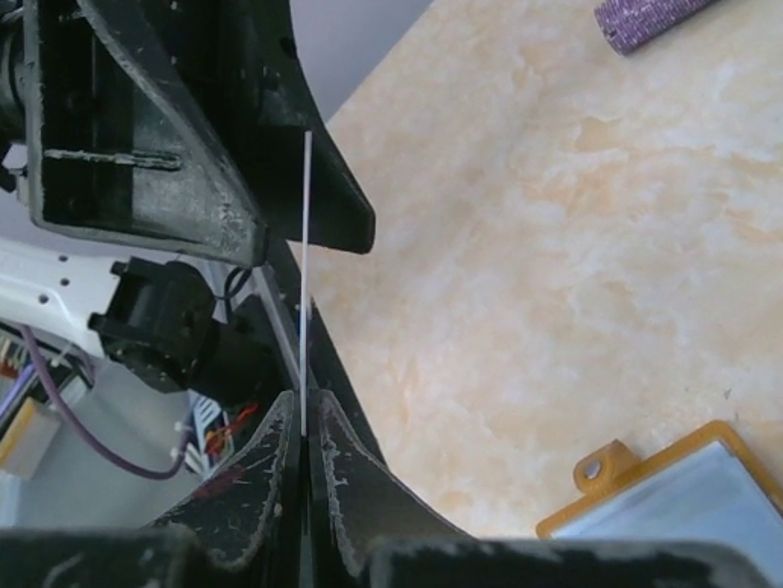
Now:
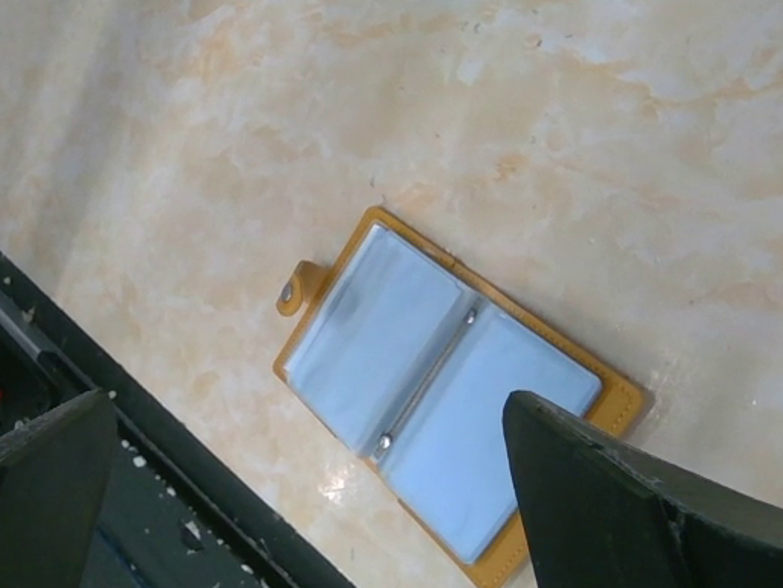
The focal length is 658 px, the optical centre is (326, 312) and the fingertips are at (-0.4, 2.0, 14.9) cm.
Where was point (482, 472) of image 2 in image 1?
out of view
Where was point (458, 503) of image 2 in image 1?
out of view
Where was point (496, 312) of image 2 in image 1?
out of view
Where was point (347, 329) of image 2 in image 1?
[641, 531]
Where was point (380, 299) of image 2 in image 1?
[694, 521]
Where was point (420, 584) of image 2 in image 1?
out of view
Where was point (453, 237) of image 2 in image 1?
out of view
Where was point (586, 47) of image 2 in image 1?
out of view
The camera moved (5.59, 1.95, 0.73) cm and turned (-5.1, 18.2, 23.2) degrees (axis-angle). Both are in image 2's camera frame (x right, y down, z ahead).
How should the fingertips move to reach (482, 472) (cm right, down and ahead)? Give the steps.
Match in image 1: out of view, so can't triangulate
Depth by eye ≈ 27.1 cm
Right of the camera = (x - centre x) * depth / focal length = (482 - 326) * 27.1 / 658 = 6.4 cm
Down from the camera = (y - centre y) * depth / focal length = (472 - 312) * 27.1 / 658 = 6.6 cm
Offset = (right, down, depth) - fingertips = (6.4, 6.6, 27.1) - (-0.4, 2.0, 14.9) = (6.8, 4.6, 12.2) cm
Would the fingertips close on that exact spot? no
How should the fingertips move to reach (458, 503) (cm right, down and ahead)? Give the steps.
Match in image 1: out of view, so can't triangulate
Depth by eye ≈ 27.5 cm
Right of the camera = (x - centre x) * depth / focal length = (458 - 326) * 27.5 / 658 = 5.5 cm
Down from the camera = (y - centre y) * depth / focal length = (503 - 312) * 27.5 / 658 = 8.0 cm
Offset = (right, down, depth) - fingertips = (5.5, 8.0, 27.5) - (-0.4, 2.0, 14.9) = (5.9, 6.0, 12.6) cm
Would the fingertips close on that exact spot? no
